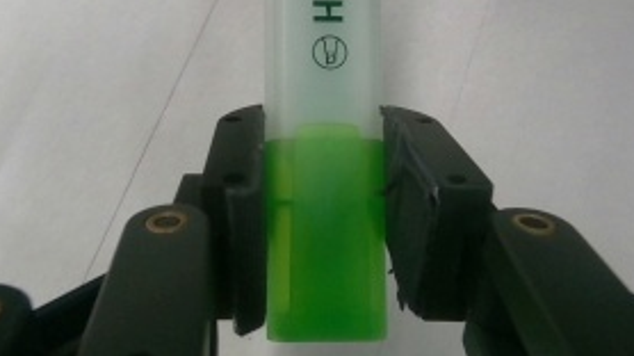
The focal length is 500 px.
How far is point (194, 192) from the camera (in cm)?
8.5
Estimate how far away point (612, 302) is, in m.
0.06
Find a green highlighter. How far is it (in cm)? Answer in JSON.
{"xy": [324, 144], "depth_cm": 9.0}
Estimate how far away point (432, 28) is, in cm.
17.1
